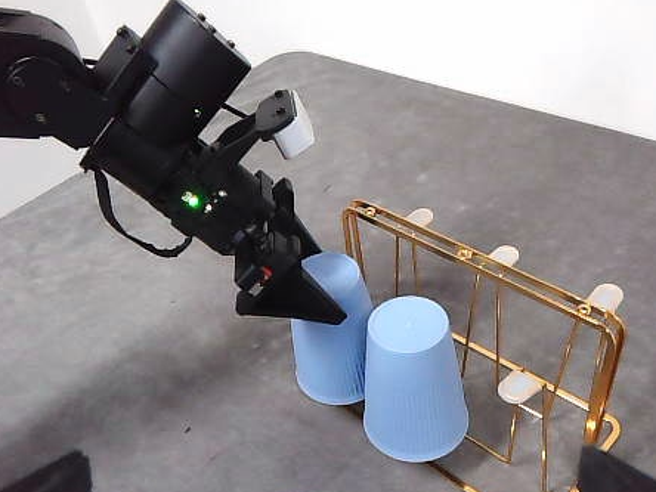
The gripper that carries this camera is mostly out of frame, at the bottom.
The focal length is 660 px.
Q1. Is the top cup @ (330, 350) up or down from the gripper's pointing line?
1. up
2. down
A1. 2. down

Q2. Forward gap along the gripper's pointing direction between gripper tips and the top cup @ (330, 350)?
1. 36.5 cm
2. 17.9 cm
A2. 1. 36.5 cm

